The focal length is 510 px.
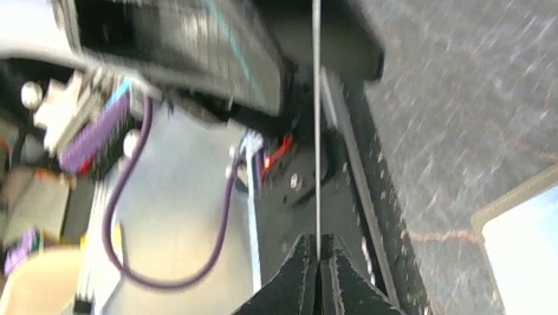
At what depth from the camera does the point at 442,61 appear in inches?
14.29

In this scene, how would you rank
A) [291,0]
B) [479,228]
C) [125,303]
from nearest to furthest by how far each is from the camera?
1. [291,0]
2. [479,228]
3. [125,303]

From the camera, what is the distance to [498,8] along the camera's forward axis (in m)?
0.338

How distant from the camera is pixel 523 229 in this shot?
0.251 metres

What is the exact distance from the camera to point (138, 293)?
63.8cm

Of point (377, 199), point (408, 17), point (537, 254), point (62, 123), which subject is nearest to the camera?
point (537, 254)

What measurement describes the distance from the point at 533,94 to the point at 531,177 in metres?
0.053

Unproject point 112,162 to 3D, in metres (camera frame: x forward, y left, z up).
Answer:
(0.920, 0.287, -0.010)

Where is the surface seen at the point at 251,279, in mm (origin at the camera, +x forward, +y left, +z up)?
(449, 24, -108)

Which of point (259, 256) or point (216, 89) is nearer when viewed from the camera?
point (216, 89)

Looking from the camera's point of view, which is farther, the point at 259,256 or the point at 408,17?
the point at 259,256

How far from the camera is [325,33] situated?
178 mm

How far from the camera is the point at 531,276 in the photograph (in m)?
0.237

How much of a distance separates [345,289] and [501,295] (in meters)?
0.187

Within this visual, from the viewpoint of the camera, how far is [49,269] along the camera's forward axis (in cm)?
138.6

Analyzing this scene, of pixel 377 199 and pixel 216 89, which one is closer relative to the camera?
pixel 216 89

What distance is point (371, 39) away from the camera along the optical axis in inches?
6.53

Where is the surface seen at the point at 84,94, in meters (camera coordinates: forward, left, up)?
(1.324, 0.479, 0.154)

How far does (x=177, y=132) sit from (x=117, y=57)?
1.903ft

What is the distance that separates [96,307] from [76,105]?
734 millimetres

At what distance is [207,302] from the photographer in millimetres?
494

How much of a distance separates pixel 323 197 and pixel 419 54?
135mm

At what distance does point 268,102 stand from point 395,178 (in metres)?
0.233
